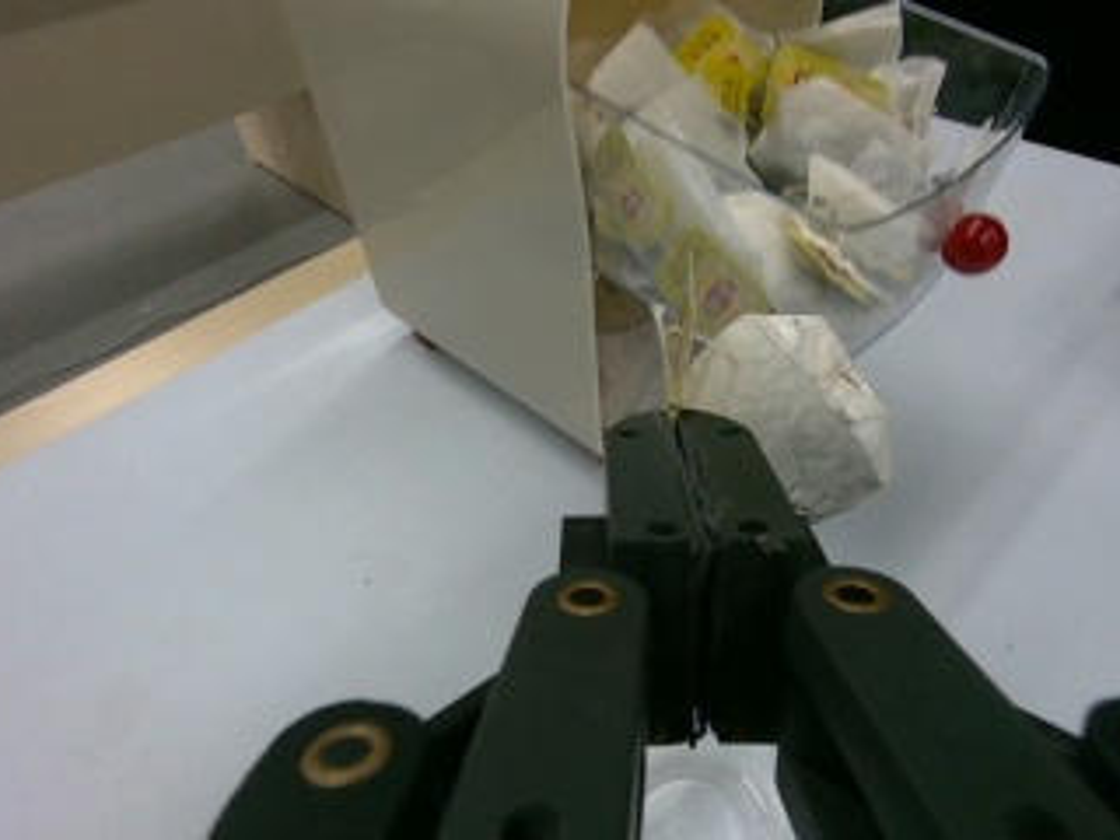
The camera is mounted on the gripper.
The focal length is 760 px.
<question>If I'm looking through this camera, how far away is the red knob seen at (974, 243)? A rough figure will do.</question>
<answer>approx. 21 centimeters</answer>
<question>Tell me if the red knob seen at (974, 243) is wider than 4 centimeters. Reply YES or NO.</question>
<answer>NO</answer>
